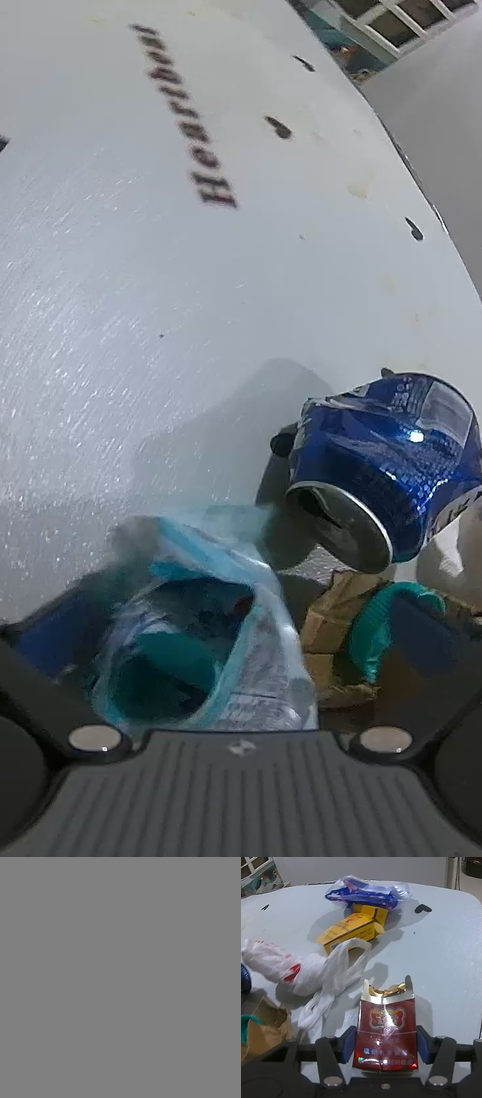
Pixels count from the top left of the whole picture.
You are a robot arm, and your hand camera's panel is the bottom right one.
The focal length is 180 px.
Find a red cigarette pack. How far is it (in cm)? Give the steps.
Location: (387, 1023)
Edges: (357, 1025), (415, 1023)
Apparent size = sqrt((415 - 357)^2 + (1025 - 1023)^2) = 58 px
True size ≈ 4.6 cm
Distance from the camera = focal length * true size / apparent size = 180 * 4.6 / 58 = 14.3 cm
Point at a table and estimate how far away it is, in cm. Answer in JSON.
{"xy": [450, 943], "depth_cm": 22.6}
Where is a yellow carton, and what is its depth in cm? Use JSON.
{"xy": [350, 931], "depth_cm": 20.9}
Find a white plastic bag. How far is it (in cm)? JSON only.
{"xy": [304, 970], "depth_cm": 18.4}
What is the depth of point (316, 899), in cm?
33.6
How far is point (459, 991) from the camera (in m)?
0.19
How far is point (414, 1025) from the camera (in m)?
0.13
